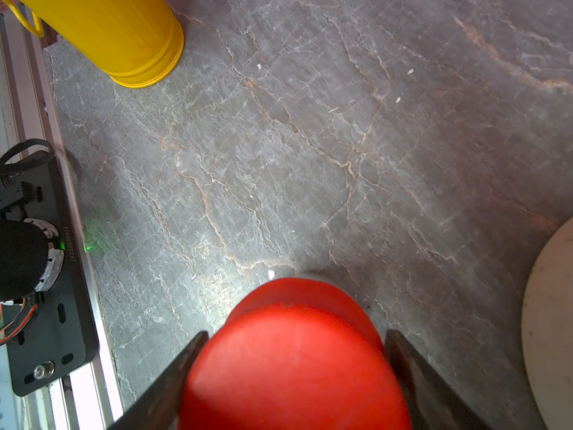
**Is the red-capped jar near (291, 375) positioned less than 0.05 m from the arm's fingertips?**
yes

